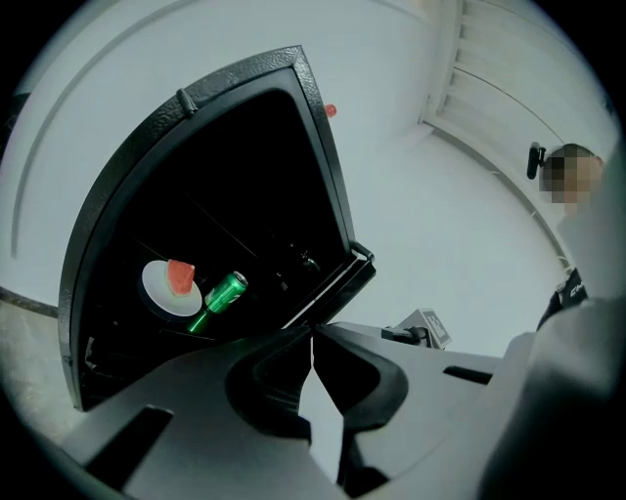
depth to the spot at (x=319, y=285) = 32.9 cm
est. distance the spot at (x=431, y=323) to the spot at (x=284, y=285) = 31.0 cm
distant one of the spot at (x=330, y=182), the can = the can
